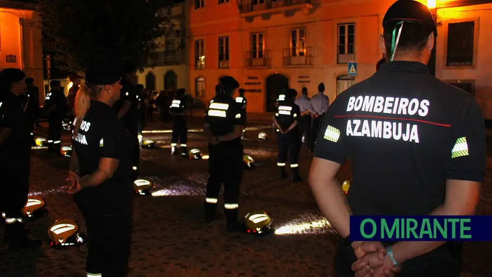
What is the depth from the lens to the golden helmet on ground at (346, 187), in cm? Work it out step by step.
Edge pixels: (350, 179), (345, 194)
True size parallel to the image plane ≈ 26.6 cm
Apparent size = √((350 − 345)² + (194 − 179)²) = 16 px
Focal length ≈ 480 px
Depth = focal length × true size / apparent size = 480 × 26.6 / 16 = 798.0 cm
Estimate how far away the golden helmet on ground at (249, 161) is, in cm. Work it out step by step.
Edge pixels: (246, 153), (246, 169)
True size parallel to the image plane ≈ 37.9 cm
Apparent size = 169 − 153 = 16 px
Depth = focal length × true size / apparent size = 480 × 37.9 / 16 = 1137.0 cm
